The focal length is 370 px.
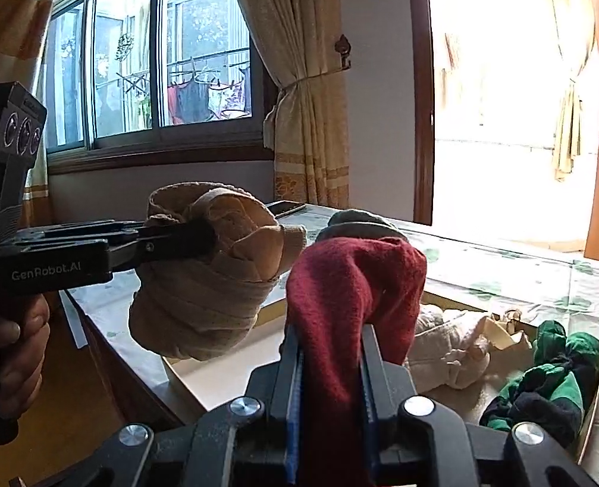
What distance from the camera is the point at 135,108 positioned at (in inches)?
63.05

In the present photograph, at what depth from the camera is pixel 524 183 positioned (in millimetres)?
2421

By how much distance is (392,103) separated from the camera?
114.6cm

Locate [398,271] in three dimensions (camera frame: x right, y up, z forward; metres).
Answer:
(0.037, -0.011, 0.132)

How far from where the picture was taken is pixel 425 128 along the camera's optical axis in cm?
114.3

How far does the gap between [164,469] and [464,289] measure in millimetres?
434

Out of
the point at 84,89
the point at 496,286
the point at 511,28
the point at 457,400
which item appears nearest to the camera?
the point at 457,400

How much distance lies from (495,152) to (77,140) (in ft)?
9.346

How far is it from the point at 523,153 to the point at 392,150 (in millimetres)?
1836

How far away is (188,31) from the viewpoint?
4.529 feet

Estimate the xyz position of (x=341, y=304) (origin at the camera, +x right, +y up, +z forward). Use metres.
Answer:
(0.013, -0.019, 0.113)

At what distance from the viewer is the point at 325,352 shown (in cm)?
9.8

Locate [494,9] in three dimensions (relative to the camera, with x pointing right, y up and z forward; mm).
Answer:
(1435, 1775, 2057)

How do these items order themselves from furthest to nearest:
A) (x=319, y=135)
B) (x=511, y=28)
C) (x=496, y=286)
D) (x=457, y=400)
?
(x=511, y=28), (x=319, y=135), (x=496, y=286), (x=457, y=400)

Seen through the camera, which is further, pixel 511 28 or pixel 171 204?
pixel 511 28

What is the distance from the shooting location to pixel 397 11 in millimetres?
1021

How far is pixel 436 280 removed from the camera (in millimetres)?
454

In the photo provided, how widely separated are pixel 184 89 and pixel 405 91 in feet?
3.171

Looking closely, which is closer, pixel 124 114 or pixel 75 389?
pixel 75 389

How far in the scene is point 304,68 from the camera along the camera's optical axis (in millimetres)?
1124

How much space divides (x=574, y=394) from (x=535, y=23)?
297.7 cm

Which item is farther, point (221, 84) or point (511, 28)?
point (511, 28)

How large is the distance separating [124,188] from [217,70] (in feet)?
2.295
